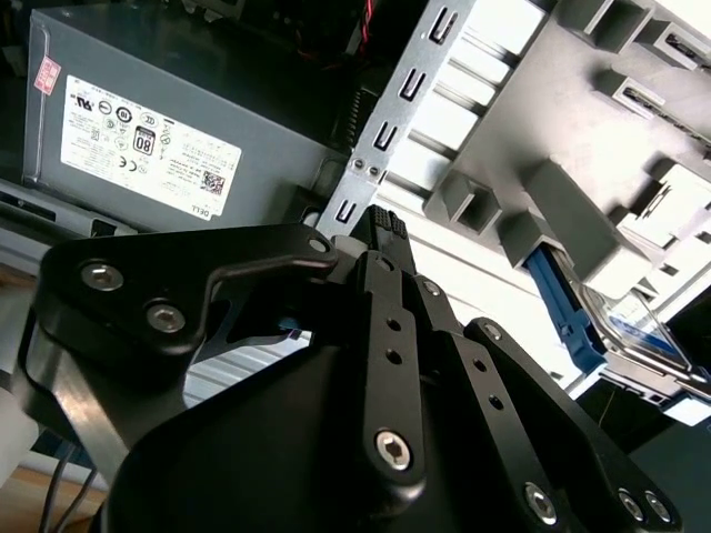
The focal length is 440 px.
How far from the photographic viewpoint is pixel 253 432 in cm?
6.5

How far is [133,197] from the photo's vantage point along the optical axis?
21.3cm

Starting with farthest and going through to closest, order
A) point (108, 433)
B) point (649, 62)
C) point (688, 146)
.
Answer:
point (688, 146), point (649, 62), point (108, 433)

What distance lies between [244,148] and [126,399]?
0.150m

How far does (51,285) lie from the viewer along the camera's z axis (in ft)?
0.220

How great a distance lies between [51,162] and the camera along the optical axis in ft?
0.673

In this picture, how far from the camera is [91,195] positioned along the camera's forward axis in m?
0.214

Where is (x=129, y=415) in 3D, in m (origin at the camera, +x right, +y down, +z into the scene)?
(-0.034, 0.023, 0.066)

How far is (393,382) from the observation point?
3.04 inches

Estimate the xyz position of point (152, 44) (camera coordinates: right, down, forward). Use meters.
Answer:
(-0.093, -0.101, 0.200)

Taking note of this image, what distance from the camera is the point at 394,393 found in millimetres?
75

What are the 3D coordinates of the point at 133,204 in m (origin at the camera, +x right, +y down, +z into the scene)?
(-0.109, -0.029, 0.216)

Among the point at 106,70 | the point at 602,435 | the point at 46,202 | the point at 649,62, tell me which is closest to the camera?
the point at 602,435

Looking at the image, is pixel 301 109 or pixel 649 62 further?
pixel 649 62

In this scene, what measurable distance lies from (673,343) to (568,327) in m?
0.095

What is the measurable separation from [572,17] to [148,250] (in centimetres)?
31.3

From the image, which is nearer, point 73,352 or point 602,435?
point 73,352

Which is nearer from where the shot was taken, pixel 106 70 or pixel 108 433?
pixel 108 433

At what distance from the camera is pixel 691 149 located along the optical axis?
0.338m

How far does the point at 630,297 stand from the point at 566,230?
11.1cm

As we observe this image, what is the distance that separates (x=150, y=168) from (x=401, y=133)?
11.8 cm

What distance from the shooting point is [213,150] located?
199mm

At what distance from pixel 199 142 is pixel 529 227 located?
272 mm
